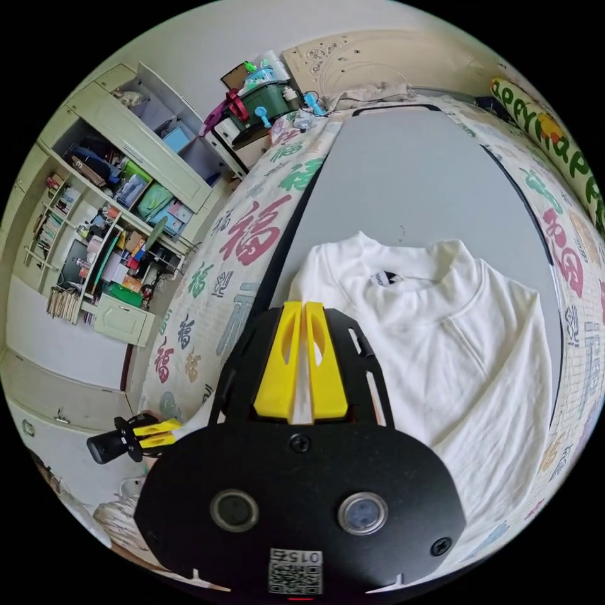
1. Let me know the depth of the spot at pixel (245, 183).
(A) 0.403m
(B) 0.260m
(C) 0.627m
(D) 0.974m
D
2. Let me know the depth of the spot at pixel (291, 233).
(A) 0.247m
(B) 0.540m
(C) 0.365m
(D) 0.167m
B
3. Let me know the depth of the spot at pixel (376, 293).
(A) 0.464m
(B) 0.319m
B
